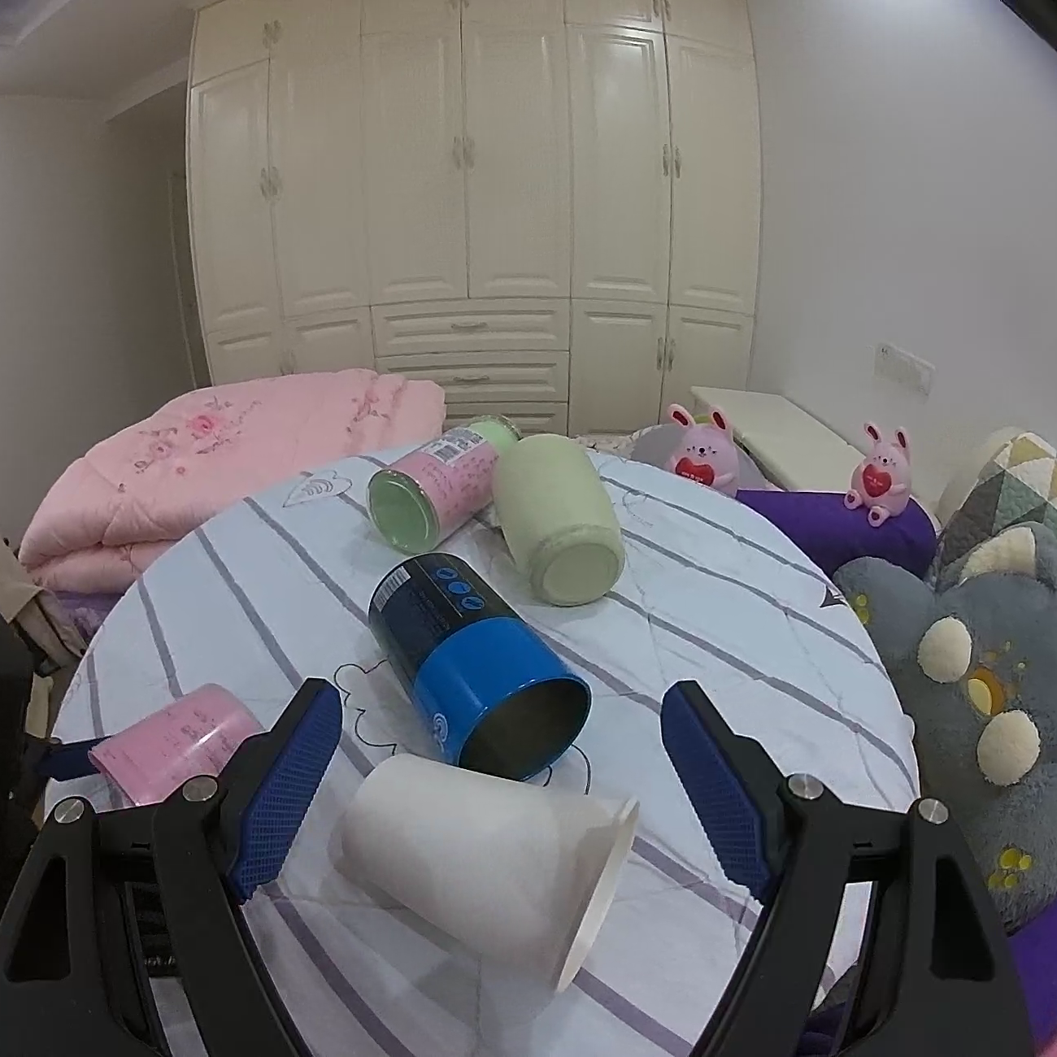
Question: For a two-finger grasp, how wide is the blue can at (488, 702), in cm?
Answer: roughly 5.8 centimeters

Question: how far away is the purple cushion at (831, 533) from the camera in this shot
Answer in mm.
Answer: roughly 653 millimeters

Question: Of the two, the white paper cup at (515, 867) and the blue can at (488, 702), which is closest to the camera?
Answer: the white paper cup

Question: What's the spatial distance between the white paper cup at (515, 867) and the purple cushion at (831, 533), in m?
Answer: roughly 0.746 meters

